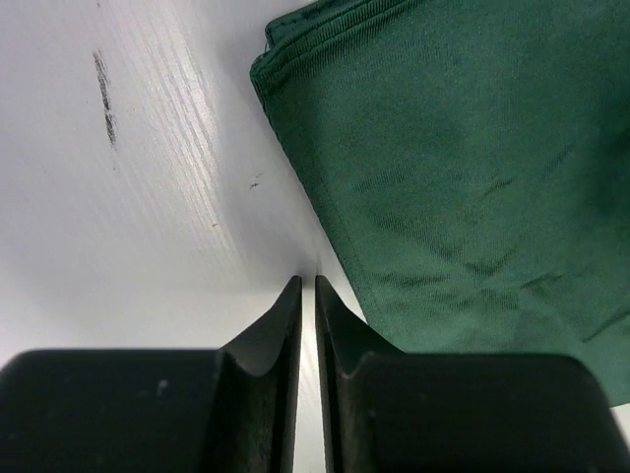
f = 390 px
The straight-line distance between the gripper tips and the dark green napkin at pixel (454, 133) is seven centimetres.
